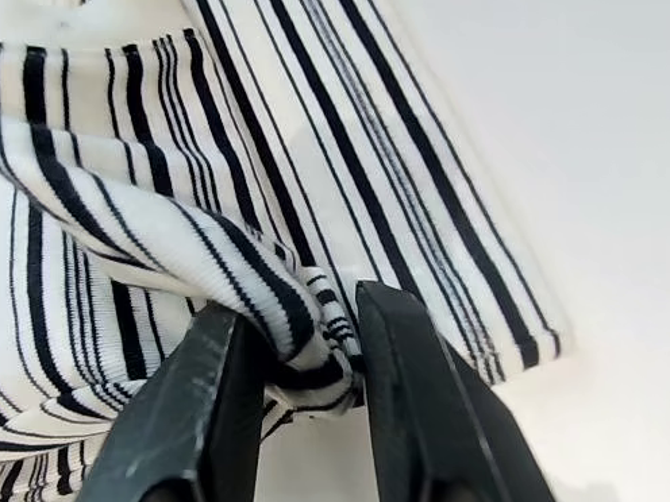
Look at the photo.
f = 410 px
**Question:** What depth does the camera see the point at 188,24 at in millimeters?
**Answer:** The point at 188,24 is at a depth of 134 millimetres.

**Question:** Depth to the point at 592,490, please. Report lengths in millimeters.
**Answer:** Along the camera's viewing axis, the point at 592,490 is 98 millimetres out.

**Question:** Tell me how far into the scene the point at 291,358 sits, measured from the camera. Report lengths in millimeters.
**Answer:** From the lens, the point at 291,358 is about 81 millimetres away.

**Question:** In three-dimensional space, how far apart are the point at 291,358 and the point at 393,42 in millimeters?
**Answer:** The distance from the point at 291,358 to the point at 393,42 is 97 millimetres.

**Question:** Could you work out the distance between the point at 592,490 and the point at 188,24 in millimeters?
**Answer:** From the point at 592,490 to the point at 188,24 it is 174 millimetres.

